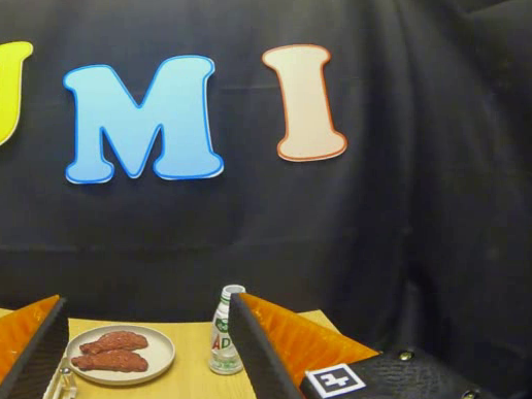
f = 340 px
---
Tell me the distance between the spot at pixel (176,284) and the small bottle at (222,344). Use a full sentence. distance from the spot at pixel (176,284) to the small bottle at (222,344) is roughly 28 cm
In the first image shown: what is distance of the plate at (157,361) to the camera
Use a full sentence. From where the picture was taken, the plate at (157,361) is about 51 cm away.
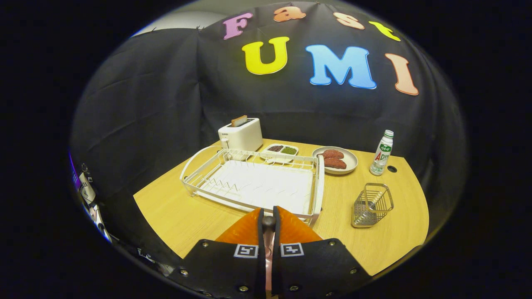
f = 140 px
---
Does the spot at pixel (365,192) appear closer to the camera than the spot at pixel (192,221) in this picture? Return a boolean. true
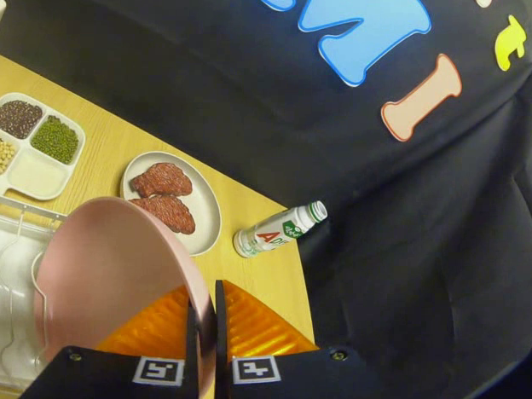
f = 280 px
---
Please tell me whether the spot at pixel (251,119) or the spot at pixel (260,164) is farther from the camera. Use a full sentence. Depth comparison of the spot at pixel (251,119) and the spot at pixel (260,164): the farther is the spot at pixel (260,164).
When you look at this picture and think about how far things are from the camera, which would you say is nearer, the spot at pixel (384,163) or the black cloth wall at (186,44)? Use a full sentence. Between the spot at pixel (384,163) and the black cloth wall at (186,44), the one closer to the camera is the black cloth wall at (186,44).
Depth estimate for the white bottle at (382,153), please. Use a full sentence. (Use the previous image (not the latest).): The photo places the white bottle at (382,153) at a depth of 36 cm.
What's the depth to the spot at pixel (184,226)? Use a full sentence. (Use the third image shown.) The distance from the camera to the spot at pixel (184,226) comes out to 44 cm.
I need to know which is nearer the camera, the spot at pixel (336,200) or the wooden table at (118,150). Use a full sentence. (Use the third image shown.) Of the spot at pixel (336,200) and the wooden table at (118,150), the lower depth value goes to the wooden table at (118,150).
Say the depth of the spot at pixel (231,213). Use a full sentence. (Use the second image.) The distance from the camera to the spot at pixel (231,213) is 33 cm.
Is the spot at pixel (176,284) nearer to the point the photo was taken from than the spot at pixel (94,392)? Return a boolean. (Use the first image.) false
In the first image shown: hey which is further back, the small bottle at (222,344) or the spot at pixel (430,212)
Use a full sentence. Of the small bottle at (222,344) and the spot at pixel (430,212), the more remote from the camera is the spot at pixel (430,212).
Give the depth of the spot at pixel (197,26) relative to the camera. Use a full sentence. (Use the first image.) From where the picture was taken, the spot at pixel (197,26) is about 67 cm away.
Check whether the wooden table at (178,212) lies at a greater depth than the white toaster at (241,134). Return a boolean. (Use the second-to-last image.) false
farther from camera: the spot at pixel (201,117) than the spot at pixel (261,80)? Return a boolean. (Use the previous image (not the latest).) true
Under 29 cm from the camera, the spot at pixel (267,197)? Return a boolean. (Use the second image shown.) false
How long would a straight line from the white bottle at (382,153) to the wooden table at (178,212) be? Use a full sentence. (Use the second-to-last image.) The direct distance between the white bottle at (382,153) and the wooden table at (178,212) works out to 71 cm.
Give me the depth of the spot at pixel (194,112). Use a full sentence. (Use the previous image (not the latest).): Seen from the camera, the spot at pixel (194,112) lies at a depth of 85 cm.
